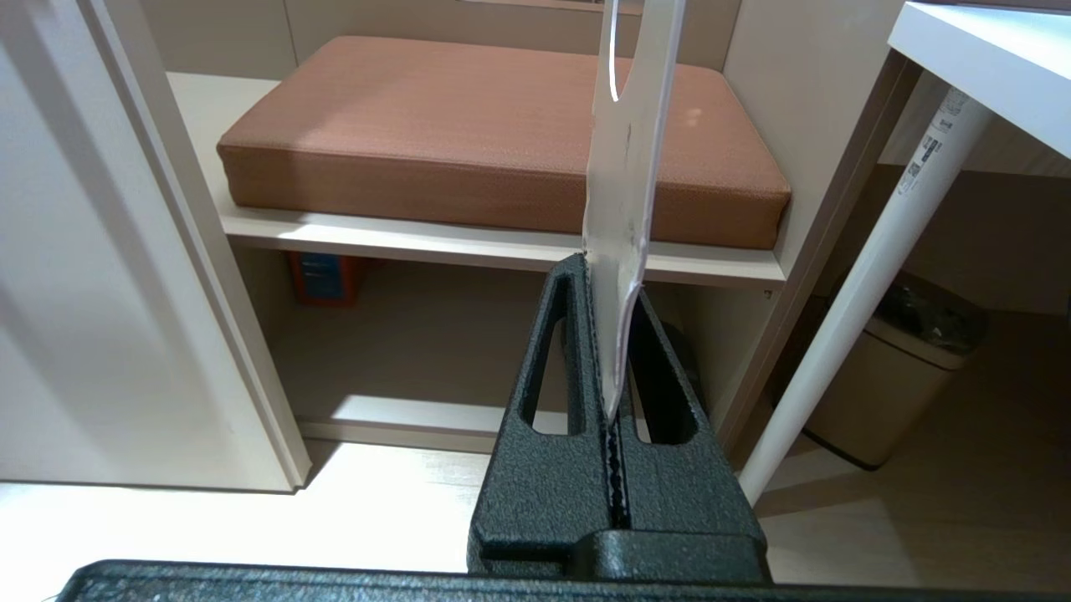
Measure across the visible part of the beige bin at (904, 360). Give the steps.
True size ≈ 32.5 cm
Opposite edges: (842, 456), (949, 293)
Size in the image = √((949 − 842)² + (456 − 293)²) = 195 px
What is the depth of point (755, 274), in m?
0.648
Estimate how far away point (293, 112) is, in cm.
68.8
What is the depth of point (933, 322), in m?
0.789
